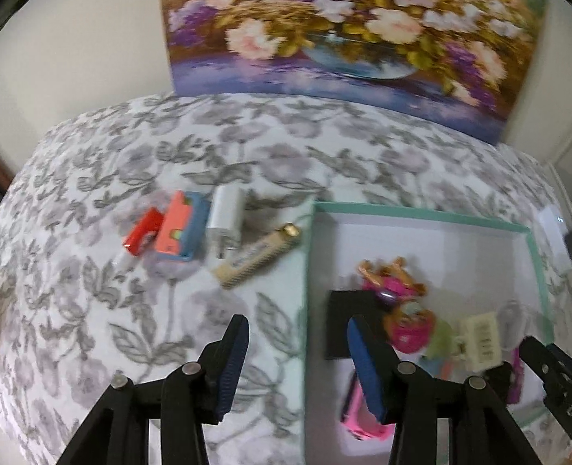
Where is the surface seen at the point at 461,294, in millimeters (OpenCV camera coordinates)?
(176, 58, 199)

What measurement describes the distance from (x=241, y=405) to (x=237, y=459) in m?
0.05

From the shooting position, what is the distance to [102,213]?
260mm

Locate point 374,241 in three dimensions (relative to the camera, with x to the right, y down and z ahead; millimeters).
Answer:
(84, 8, 229)

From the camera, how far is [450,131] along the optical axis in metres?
0.33

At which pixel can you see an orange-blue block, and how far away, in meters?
[180, 228], 0.222 meters

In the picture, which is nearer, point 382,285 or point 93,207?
point 382,285

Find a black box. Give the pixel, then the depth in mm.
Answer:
(340, 323), 167 mm

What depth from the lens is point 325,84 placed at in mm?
339

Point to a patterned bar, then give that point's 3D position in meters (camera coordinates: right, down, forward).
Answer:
[257, 256], at (-0.024, 0.020, 0.206)

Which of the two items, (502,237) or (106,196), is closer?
(502,237)

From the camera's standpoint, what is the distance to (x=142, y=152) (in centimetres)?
31.0

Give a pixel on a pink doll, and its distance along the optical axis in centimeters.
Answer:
[403,319], 16.3 centimeters

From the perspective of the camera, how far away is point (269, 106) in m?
0.34

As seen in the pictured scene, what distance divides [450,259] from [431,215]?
5.2cm

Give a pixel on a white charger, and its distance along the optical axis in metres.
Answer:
(225, 218), 0.202 metres

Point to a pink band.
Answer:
[359, 421]

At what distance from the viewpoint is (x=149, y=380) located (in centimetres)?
17.0

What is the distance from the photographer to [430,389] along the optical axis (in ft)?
0.19

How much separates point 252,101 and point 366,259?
0.30 meters

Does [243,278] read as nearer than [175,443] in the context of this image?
No

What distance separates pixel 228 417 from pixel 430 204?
299mm

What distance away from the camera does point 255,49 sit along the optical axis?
307mm
